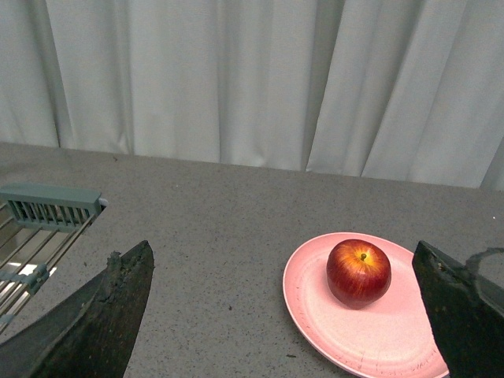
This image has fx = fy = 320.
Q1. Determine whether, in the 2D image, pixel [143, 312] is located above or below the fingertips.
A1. below

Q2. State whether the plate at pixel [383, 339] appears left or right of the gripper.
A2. right

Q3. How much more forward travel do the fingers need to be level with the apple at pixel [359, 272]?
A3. approx. 19.8cm

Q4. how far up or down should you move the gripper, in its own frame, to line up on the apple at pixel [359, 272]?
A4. down 20.1cm

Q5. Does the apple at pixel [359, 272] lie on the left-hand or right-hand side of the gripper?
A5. right

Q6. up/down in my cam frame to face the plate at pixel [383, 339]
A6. down

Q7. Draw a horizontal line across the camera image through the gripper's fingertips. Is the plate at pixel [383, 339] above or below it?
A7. below

